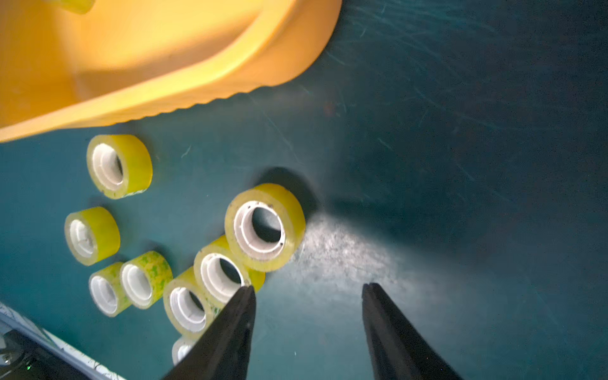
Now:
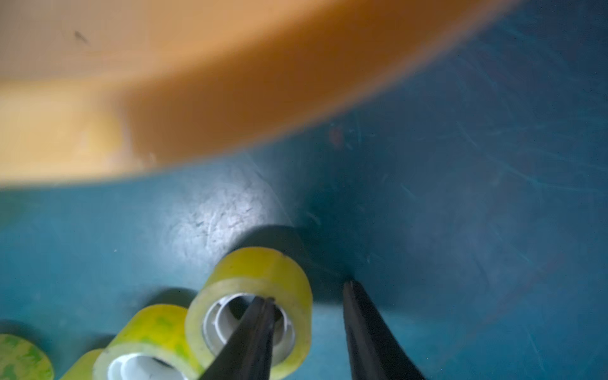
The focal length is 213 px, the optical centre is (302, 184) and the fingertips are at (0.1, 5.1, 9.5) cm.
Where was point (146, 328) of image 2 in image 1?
[220, 241]
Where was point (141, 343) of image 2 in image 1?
[218, 246]
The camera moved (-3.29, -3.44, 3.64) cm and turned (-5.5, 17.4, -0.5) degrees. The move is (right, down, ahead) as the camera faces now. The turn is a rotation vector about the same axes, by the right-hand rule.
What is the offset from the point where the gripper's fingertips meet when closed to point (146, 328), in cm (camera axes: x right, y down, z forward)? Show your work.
In image 1: (220, 241)
Lens distortion: small
Without the rotation = (220, 241) rotated by (5.5, -17.4, 0.5) degrees = (136, 227)
Disparity in y = 227 - 328 = -101 px
Pixels from centre = 227 - 184 = 43 px
Depth = (focal length × move down - pixels from centre × move ahead) / disparity = (213 × (-3.44) - 43 × 3.64) / (-101) = (-732.72 - 156.52) / (-101) = -889.24 / (-101) = 8.8 cm
Right of the camera ≈ -6.5 cm
Down from the camera ≈ 5.6 cm
Offset = (right, down, depth) - fingertips = (-6.5, 5.6, 8.8) - (0.1, 5.1, 9.5) = (-6.6, 0.5, -0.7) cm
Between the fingers? no
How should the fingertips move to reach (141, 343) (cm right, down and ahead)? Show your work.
In image 1: (218, 246)
Lens distortion: small
Without the rotation = (218, 246) rotated by (5.5, -17.4, 0.5) degrees = (133, 233)
Disparity in y = 233 - 343 = -110 px
Pixels from centre = 233 - 184 = 49 px
Depth = (focal length × move down - pixels from centre × move ahead) / disparity = (213 × (-3.44) - 49 × 3.64) / (-110) = (-732.72 - 178.36) / (-110) = -911.08 / (-110) = 8.3 cm
Right of the camera ≈ -6.3 cm
Down from the camera ≈ 5.8 cm
Offset = (right, down, depth) - fingertips = (-6.3, 5.8, 8.3) - (0.1, 5.1, 9.5) = (-6.4, 0.7, -1.2) cm
Between the fingers? no
